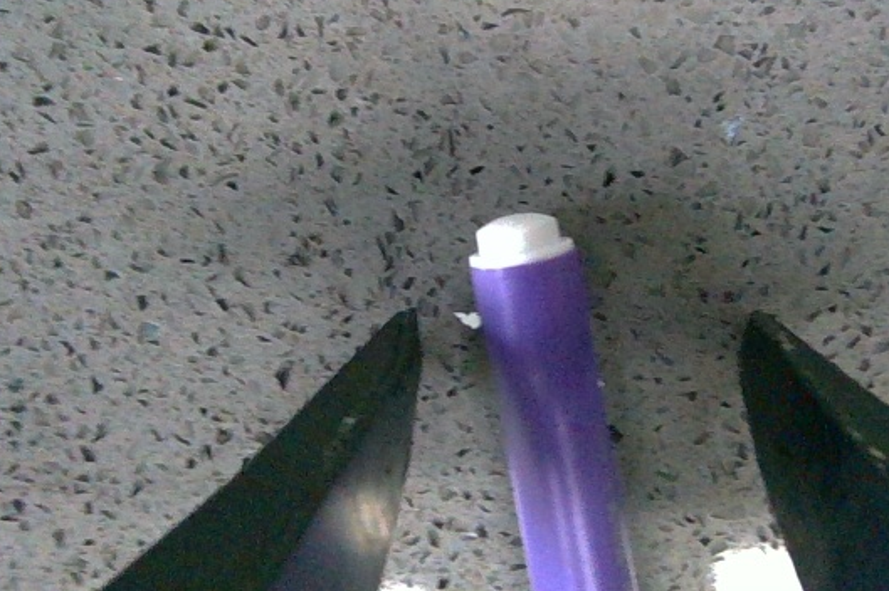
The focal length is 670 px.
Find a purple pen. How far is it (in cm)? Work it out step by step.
Position in the image: (530, 281)
Edge pixels: (502, 417), (602, 397)
Span in the image = √((602 − 502)² + (417 − 397)²) = 102 px
Real span ≈ 1.5 cm
Distance = focal length × real span / span in the image = 670 × 1.5 / 102 = 9.9 cm
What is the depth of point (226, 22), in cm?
10.4
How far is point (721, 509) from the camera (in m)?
0.10
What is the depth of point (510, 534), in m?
0.10
